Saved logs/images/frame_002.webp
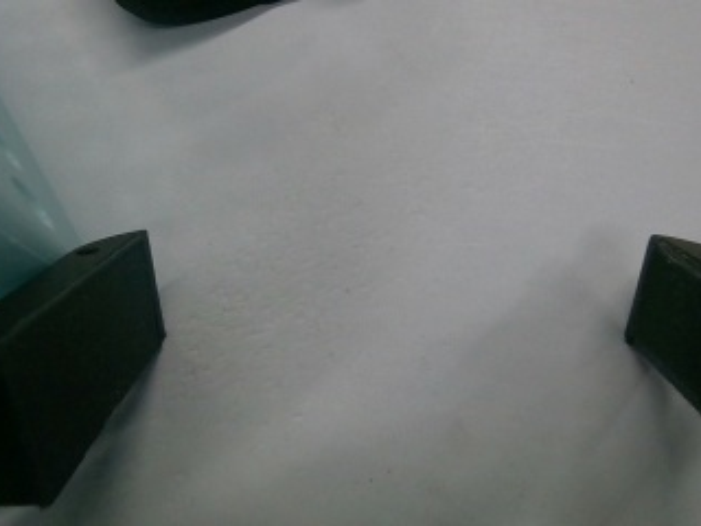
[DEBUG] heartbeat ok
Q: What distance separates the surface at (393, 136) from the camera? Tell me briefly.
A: 0.115 m from the camera.
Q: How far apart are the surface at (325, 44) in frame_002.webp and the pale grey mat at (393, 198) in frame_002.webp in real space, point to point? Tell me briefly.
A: Around 0.050 m, point to point.
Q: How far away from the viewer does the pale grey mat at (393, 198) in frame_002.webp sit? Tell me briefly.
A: I'd say 0.108 m.
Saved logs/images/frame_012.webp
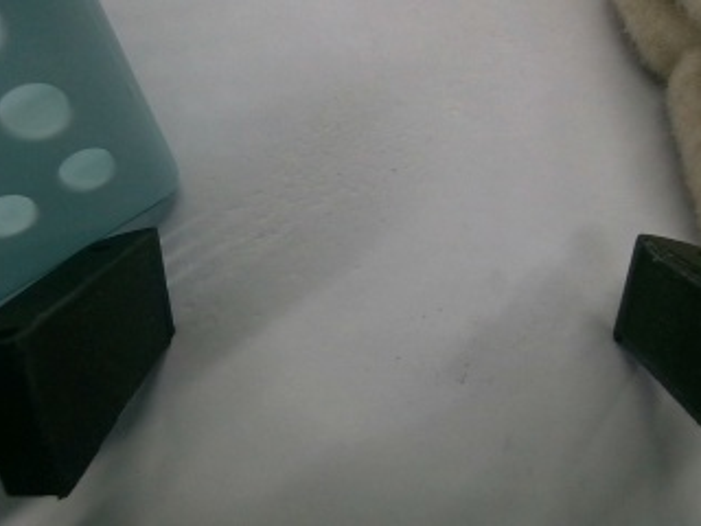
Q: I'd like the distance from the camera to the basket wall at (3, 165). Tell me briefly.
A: About 0.071 m.
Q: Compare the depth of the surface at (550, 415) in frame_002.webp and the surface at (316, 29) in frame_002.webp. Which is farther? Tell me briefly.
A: I'd go with the surface at (316, 29) in frame_002.webp.
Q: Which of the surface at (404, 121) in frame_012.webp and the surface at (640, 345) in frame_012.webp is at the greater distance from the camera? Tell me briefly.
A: Probably the surface at (404, 121) in frame_012.webp.
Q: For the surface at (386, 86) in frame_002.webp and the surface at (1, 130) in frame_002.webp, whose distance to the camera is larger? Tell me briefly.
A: My answer is the surface at (386, 86) in frame_002.webp.
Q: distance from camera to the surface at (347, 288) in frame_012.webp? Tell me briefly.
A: Its depth is about 0.100 m.
